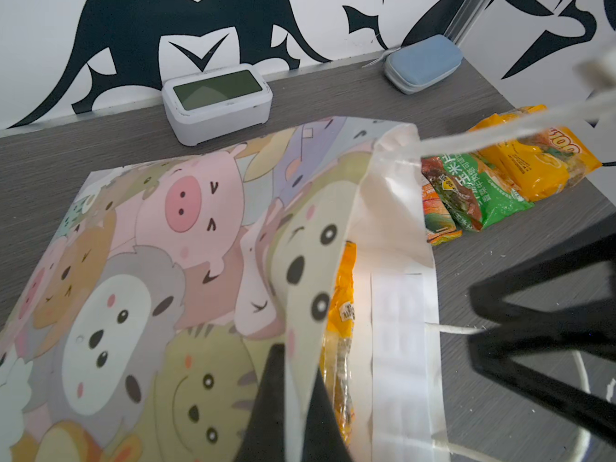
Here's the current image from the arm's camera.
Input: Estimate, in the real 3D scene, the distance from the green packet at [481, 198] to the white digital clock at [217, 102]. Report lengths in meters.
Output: Around 0.38 m.
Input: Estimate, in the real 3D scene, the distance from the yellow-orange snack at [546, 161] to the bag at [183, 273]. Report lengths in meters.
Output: Around 0.52 m.
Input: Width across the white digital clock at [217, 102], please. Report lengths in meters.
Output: Around 0.08 m.
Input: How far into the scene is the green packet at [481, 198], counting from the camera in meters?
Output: Around 0.43 m.
